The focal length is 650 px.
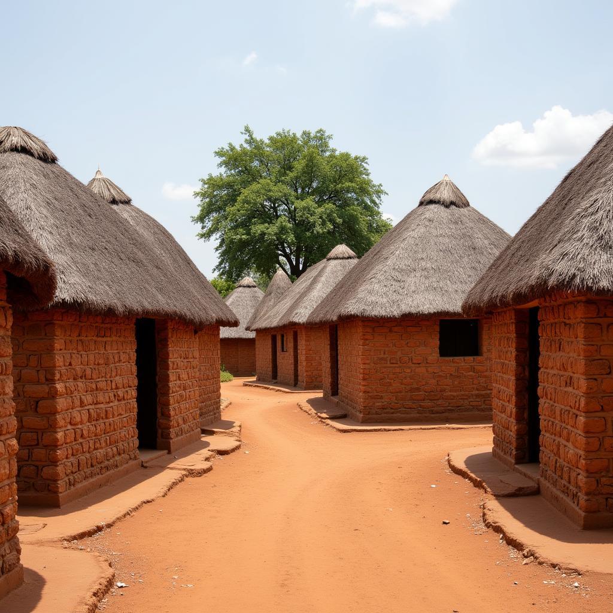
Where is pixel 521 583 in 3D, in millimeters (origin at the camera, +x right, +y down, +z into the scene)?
(1607, 2073, 4859)

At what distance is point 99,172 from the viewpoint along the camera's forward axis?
13.6m

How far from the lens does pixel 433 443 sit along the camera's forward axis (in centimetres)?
1130

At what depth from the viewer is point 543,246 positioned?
657 centimetres

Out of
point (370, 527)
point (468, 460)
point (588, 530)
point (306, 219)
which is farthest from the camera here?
point (306, 219)

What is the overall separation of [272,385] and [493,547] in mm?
18237

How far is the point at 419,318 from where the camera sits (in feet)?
42.3

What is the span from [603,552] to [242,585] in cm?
282

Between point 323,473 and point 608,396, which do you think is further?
point 323,473

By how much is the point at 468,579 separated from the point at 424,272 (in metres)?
9.03

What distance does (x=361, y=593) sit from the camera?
15.9 feet

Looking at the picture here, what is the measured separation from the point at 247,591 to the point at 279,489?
11.8 ft

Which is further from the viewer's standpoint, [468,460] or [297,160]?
[297,160]

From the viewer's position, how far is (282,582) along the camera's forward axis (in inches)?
201

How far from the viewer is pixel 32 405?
680 cm

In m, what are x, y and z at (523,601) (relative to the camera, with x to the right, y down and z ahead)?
(1.52, 2.07, 4.55)

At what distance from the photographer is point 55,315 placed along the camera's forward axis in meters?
6.75

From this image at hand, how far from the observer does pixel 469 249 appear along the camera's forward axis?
566 inches

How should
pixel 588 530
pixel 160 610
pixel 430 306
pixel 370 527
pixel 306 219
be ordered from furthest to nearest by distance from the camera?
1. pixel 306 219
2. pixel 430 306
3. pixel 370 527
4. pixel 588 530
5. pixel 160 610

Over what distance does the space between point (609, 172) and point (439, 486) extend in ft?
13.9

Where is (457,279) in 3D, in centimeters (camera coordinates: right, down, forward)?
(314, -57, 1354)

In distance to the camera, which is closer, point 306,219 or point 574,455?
point 574,455

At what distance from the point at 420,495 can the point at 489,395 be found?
601 cm
